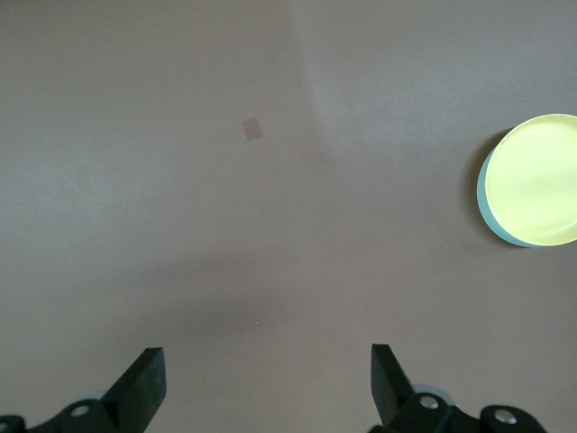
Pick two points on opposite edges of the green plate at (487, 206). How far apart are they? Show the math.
Real size: about 18.1 cm
Edge pixels: (526, 121), (526, 246)
Size in the image = 246 - 121 = 125 px
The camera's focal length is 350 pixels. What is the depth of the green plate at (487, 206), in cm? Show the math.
Distance from the camera = focal length * real size / size in the image = 350 * 18.1 / 125 = 50.7 cm
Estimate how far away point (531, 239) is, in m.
0.52
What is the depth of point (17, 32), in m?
0.53
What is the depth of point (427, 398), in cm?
10.4
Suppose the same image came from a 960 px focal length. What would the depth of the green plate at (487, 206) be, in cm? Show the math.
Distance from the camera = focal length * real size / size in the image = 960 * 18.1 / 125 = 139.0 cm
